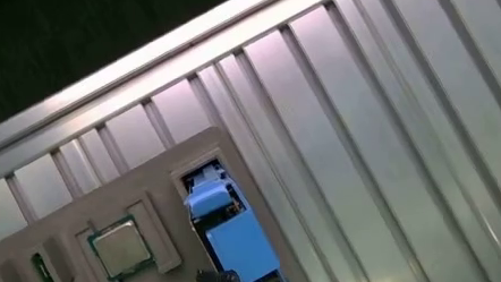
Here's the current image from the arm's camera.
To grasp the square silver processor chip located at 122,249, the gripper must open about 3.3 centimeters.
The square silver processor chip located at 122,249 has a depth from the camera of 31.7 centimeters.
